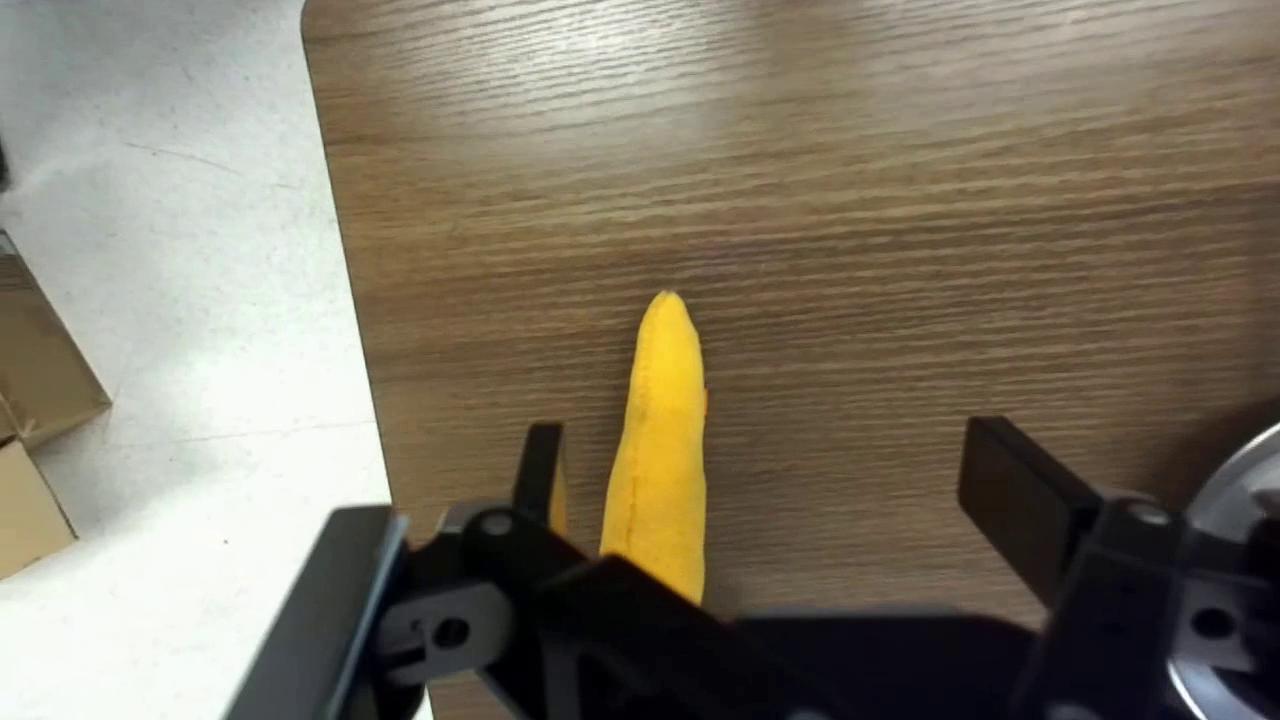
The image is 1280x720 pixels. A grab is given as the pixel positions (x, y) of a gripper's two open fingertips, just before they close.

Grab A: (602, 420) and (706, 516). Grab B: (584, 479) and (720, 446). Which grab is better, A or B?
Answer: B

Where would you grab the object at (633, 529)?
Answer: [[558, 438], [766, 461]]

